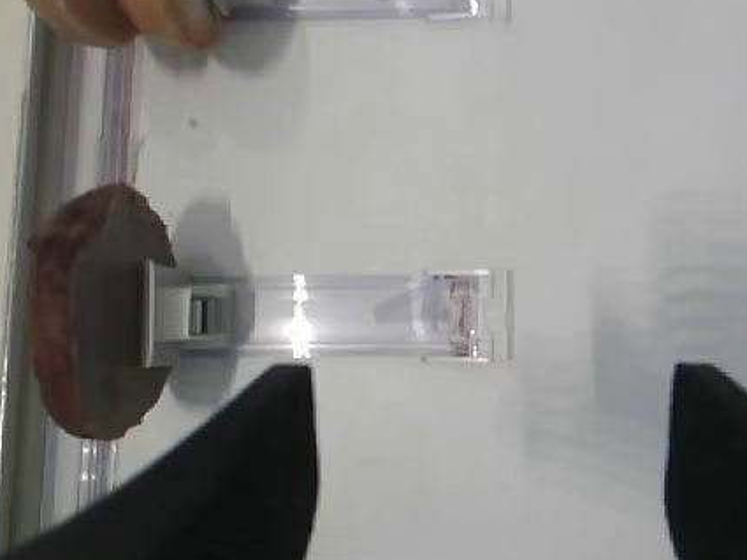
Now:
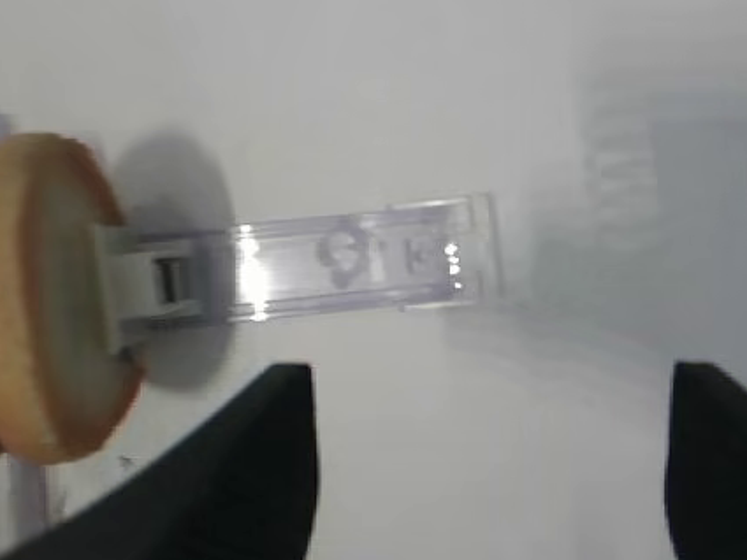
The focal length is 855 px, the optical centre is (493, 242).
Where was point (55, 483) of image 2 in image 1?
[138, 134]
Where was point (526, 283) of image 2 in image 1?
[530, 12]
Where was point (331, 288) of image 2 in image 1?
[374, 2]
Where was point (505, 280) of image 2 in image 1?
[513, 8]
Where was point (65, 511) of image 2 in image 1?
[142, 157]
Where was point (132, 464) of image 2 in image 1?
[201, 125]
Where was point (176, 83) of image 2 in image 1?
out of view
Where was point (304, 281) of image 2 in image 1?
out of view
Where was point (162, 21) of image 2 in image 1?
out of view
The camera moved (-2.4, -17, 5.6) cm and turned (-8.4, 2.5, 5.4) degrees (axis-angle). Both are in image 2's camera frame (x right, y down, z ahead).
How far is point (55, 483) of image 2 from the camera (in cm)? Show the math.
Same point in image 1: (138, 134)
Lens distortion: small
Without the rotation = (138, 134) rotated by (8.4, -2.5, -5.4) degrees = (68, 38)
Parallax in y = 38 - 483 = -445 px
Pixels from centre = 38 - 242 = -204 px
Depth = (focal length * move down - pixels from centre * move ahead) / parallax = (855 * (-17) - (-204) * 5.6) / (-445) = (-14535 - (-1142.4)) / (-445) = -13392.6 / (-445) = 30.1 cm
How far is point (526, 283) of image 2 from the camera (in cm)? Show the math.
Same point in image 1: (530, 12)
Lens distortion: small
Without the rotation = (530, 12) rotated by (8.4, -2.5, -5.4) degrees = (465, -130)
Parallax in y = -130 - 283 = -413 px
Pixels from centre = -130 - 242 = -372 px
Depth = (focal length * move down - pixels from centre * move ahead) / parallax = (855 * (-17) - (-372) * 5.6) / (-413) = (-14535 - (-2083.2)) / (-413) = -12451.8 / (-413) = 30.1 cm
